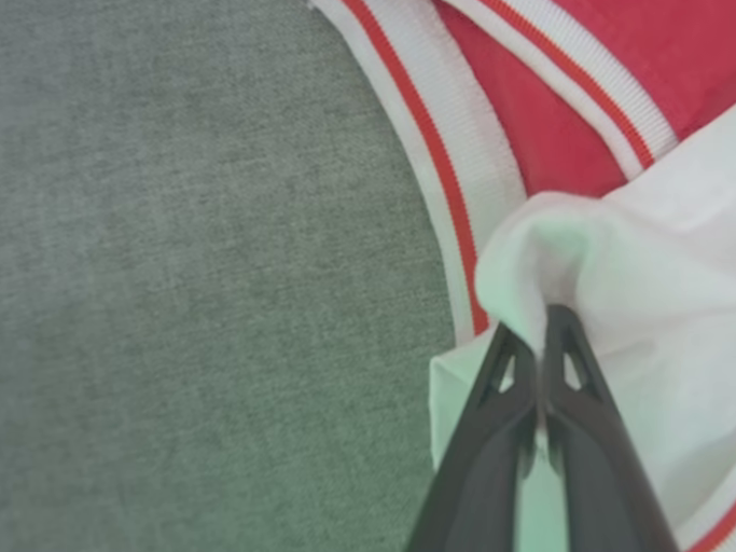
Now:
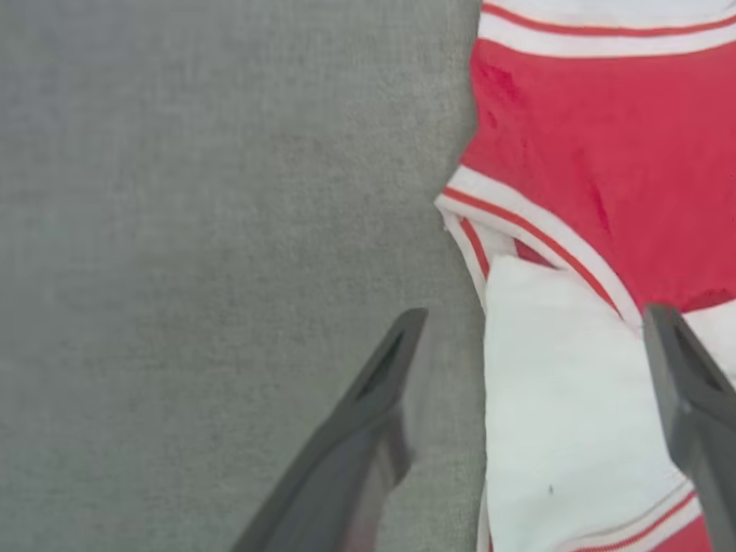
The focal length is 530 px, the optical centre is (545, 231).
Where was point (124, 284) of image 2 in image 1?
out of view
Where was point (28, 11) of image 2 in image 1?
out of view
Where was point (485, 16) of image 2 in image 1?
out of view
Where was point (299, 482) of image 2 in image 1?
on the gripper
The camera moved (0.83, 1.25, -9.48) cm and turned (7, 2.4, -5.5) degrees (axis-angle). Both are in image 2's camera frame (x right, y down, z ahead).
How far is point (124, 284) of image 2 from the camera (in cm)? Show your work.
Match in image 1: out of view, so can't triangulate
Estimated depth ~ 19.8 cm
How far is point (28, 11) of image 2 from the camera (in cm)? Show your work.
Match in image 1: out of view, so can't triangulate
Estimated depth ~ 21.4 cm
